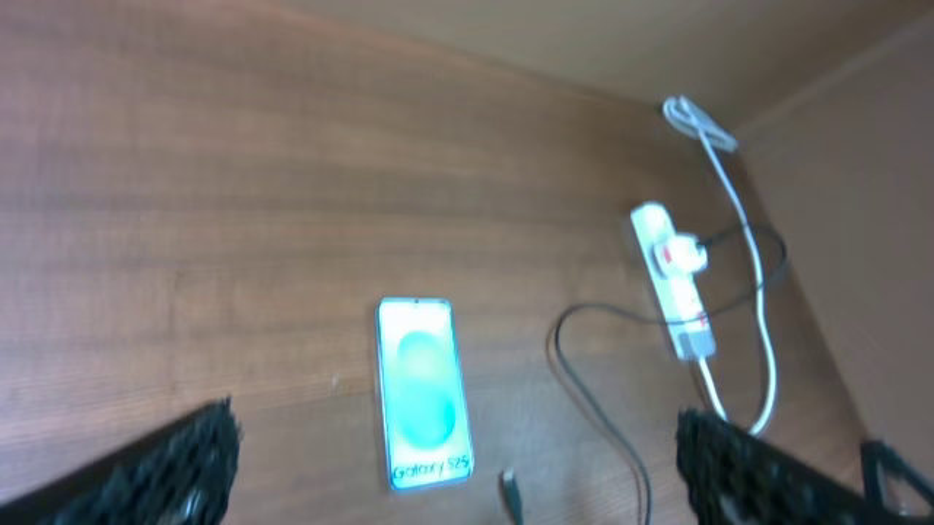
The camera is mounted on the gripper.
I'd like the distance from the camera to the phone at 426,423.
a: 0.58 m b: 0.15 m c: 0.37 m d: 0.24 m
c
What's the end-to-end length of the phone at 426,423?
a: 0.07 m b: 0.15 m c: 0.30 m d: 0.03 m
b
